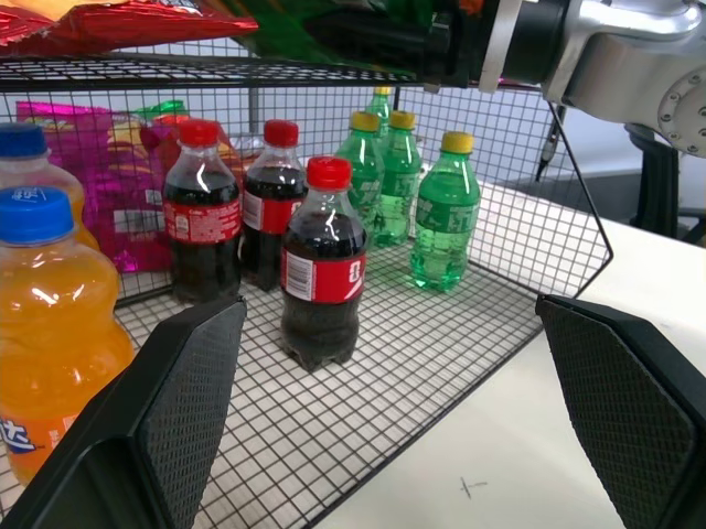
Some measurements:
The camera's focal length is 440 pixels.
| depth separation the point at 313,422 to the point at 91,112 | 16.2cm |
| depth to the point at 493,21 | 21.5cm |
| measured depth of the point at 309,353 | 31.6cm |
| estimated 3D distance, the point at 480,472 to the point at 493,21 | 25.3cm |
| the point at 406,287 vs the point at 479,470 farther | the point at 406,287 |
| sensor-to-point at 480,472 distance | 26.3cm |
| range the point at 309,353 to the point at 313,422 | 5.1cm |
